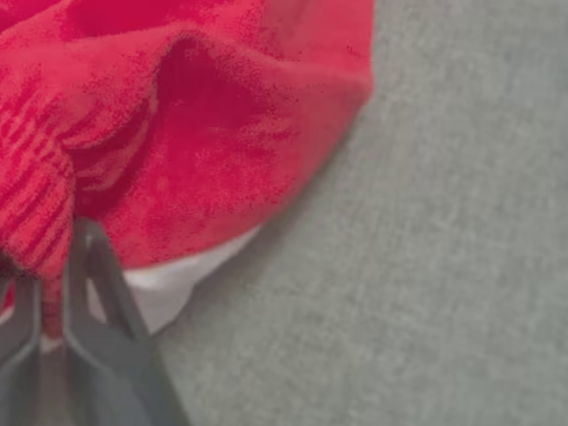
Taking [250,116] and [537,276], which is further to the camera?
[537,276]

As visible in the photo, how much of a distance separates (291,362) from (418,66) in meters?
0.089

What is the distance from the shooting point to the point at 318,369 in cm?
13.3

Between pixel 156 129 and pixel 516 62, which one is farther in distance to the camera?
pixel 516 62

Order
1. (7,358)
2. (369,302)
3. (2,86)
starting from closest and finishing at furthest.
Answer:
1. (7,358)
2. (2,86)
3. (369,302)

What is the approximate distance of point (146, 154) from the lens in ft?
0.389

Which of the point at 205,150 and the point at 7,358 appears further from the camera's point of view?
the point at 205,150

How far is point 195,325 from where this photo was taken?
0.134 meters

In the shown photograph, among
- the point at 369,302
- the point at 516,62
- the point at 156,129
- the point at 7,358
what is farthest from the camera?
the point at 516,62

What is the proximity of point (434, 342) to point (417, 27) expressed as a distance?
91 mm

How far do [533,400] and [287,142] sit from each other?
6.1 cm

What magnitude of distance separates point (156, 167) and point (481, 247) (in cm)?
7.0

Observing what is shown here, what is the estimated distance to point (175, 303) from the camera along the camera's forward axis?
0.410ft

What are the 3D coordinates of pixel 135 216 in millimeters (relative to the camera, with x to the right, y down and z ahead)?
(-25, 1, 116)

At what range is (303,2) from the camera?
6.30 inches

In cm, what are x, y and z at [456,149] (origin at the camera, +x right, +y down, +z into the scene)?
(3.7, -1.5, 17.0)

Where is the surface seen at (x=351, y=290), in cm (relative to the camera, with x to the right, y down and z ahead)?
(1.2, 1.5, 14.4)

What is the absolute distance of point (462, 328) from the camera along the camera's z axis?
0.144 metres

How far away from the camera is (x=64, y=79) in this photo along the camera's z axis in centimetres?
10.1

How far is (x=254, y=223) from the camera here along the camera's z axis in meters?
0.132

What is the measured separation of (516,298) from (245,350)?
5.3cm

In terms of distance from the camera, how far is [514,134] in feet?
0.575

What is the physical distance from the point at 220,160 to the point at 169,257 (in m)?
0.020
